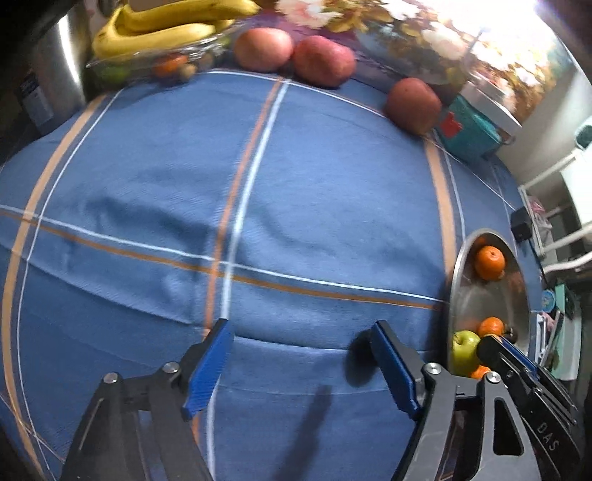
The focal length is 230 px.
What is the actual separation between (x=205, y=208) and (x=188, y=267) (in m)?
0.042

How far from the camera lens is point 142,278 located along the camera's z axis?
0.121m

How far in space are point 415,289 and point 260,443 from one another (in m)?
0.168

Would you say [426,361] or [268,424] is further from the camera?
[426,361]

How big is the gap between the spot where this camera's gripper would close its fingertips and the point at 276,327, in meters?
0.018

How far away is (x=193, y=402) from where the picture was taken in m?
0.063

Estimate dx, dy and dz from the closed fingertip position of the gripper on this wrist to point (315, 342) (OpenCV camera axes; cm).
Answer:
(1.1, 1.9, 1.1)

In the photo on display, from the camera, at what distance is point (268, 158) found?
0.558 ft

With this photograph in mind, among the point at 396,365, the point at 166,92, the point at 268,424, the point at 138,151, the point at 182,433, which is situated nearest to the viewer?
the point at 182,433

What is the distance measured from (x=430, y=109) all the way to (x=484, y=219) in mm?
173

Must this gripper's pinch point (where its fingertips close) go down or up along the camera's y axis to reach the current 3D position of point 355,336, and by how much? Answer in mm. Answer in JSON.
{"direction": "down", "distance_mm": 19}

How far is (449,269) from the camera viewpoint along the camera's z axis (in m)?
0.192

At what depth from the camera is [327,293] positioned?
0.500 ft

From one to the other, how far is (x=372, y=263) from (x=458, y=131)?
0.274 metres

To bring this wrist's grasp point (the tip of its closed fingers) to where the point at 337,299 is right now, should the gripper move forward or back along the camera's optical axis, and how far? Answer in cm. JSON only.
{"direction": "forward", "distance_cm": 2.3}

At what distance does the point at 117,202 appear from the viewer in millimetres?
126

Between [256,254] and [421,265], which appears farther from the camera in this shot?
[421,265]

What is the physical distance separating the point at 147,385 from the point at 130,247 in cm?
10.1

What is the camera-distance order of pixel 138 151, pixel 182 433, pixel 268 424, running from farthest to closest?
pixel 138 151
pixel 268 424
pixel 182 433

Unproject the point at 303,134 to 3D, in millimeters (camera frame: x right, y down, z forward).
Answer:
(4, -116, 187)

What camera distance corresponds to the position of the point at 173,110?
0.160 m

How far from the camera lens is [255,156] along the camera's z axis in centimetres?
16.8

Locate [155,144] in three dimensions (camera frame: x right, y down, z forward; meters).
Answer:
(-0.123, -0.099, 0.147)

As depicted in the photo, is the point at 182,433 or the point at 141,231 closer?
the point at 182,433

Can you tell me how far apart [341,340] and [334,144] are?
0.170 metres

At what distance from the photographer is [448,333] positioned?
0.138 m

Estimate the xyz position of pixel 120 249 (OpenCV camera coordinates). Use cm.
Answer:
(-12.3, -0.7, 12.1)
